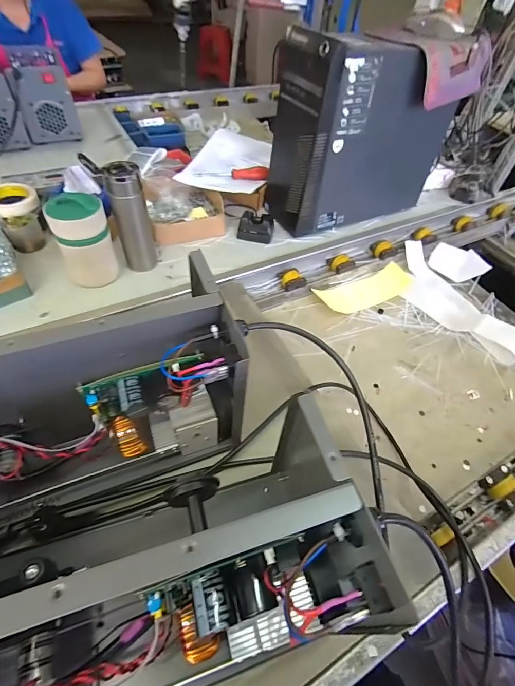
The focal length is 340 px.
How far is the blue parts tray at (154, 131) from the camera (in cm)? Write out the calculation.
Endpoints: (114, 117), (184, 132)
True span: about 27.4 cm
Apparent span = sqrt((184 - 114)^2 + (132 - 117)^2) = 72 px
Distance = focal length * true span / apparent span = 340 * 27.4 / 72 = 129.4 cm
